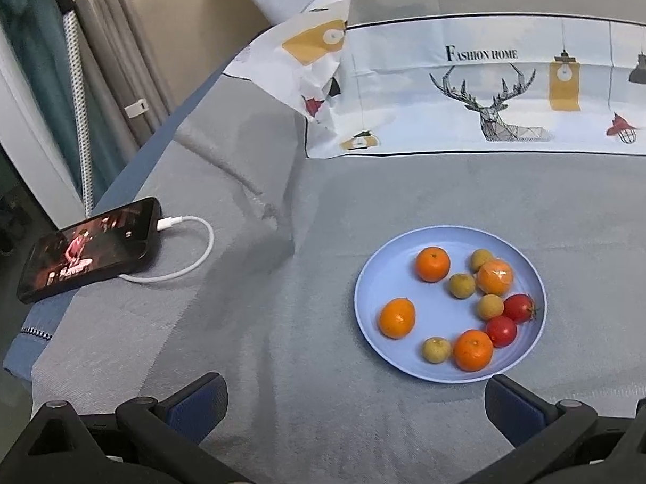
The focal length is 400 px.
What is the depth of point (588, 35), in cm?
48.8
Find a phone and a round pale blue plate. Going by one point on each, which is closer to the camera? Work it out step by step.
Phone: at (117, 242), depth ≈ 27.5 cm
Round pale blue plate: at (386, 278), depth ≈ 41.3 cm
Compare the depths: 27.5 < 41.3
Closer to the camera: phone
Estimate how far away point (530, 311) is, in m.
0.350
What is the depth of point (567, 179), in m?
0.490
